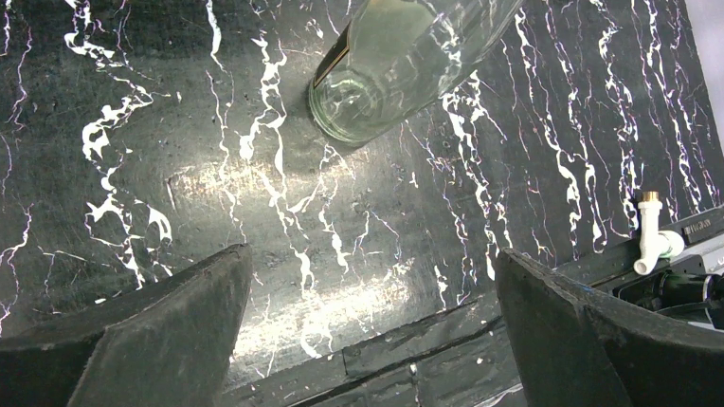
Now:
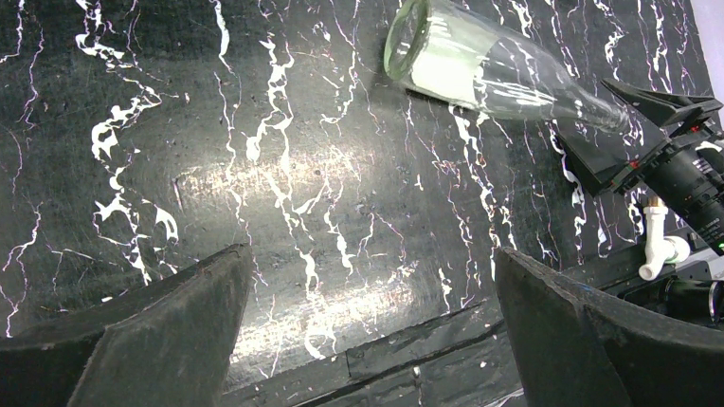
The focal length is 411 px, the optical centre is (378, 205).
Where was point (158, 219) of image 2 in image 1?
[151, 219]
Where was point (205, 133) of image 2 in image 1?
[197, 132]
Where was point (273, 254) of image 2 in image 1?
[268, 253]
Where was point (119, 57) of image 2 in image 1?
[110, 56]
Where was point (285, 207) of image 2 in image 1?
[280, 206]
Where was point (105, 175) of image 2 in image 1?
[97, 175]
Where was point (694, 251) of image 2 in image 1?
[688, 246]
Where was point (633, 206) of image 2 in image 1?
[628, 201]
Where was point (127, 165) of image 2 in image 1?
[119, 165]
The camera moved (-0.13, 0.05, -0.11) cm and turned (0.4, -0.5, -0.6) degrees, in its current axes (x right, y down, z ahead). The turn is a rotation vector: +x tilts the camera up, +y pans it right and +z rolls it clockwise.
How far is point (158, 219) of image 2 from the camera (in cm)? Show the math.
In image 1: (151, 219)
Lens distortion: small
Without the rotation = (151, 219) rotated by (-0.4, 0.5, 0.6) degrees = (155, 219)
Disparity in x = 155 - 158 = -3 px, too small to triangulate
Estimated depth ≈ 30.5 cm
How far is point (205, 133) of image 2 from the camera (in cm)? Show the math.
In image 1: (197, 132)
Lens distortion: small
Without the rotation = (197, 132) rotated by (-0.4, 0.5, 0.6) degrees = (202, 133)
Disparity in x = 202 - 205 = -3 px, too small to triangulate
Estimated depth ≈ 32.6 cm
